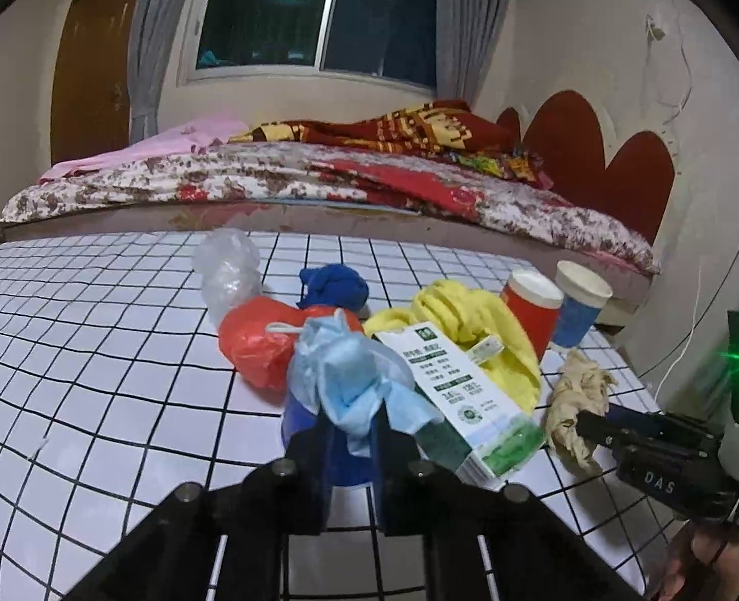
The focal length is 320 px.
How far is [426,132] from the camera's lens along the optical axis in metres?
1.254

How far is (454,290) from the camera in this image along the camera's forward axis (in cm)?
25.9

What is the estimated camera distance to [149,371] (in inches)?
7.46

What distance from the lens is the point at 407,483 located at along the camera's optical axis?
71 mm

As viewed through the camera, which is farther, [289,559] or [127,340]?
[127,340]

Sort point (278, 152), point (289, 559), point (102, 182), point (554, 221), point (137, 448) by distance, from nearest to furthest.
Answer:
point (289, 559) → point (137, 448) → point (102, 182) → point (554, 221) → point (278, 152)

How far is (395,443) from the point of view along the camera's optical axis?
0.295 feet

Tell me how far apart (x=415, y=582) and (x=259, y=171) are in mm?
553

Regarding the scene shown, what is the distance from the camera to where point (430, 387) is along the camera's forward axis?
0.178 metres

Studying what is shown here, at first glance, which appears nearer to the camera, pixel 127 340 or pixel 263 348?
pixel 263 348

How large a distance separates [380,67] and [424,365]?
205.1 centimetres

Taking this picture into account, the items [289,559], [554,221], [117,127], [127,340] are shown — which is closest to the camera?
[289,559]

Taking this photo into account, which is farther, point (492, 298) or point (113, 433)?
point (492, 298)

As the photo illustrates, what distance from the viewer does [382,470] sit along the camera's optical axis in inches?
3.01

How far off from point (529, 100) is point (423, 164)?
1183 millimetres

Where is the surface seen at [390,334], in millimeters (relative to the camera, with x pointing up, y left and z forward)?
(-23, -14, 218)

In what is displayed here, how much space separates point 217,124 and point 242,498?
65.27 inches

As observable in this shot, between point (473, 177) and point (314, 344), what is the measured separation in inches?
38.62

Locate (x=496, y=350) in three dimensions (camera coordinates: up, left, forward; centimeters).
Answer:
(-3.6, -9.7, 22.3)

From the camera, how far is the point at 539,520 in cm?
5.3

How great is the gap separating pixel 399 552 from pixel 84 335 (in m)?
0.307

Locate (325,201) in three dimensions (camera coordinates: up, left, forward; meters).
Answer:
(0.166, 0.072, 0.501)

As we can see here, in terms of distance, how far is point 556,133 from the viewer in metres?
1.176
